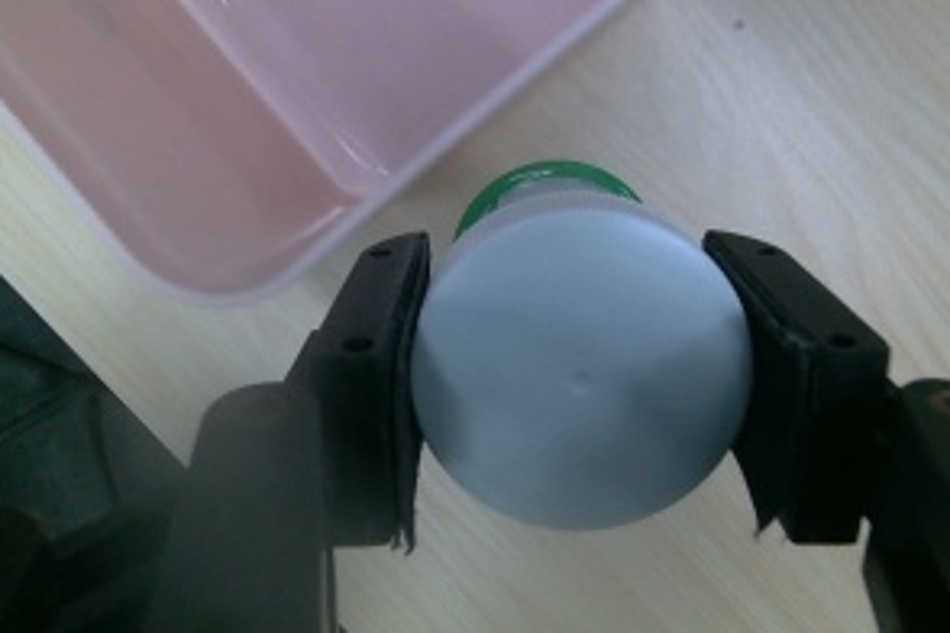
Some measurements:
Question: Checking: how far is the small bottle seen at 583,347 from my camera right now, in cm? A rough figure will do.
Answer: I'd say 8 centimetres.

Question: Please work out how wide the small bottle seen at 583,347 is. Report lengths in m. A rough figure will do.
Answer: It measures about 0.04 metres.

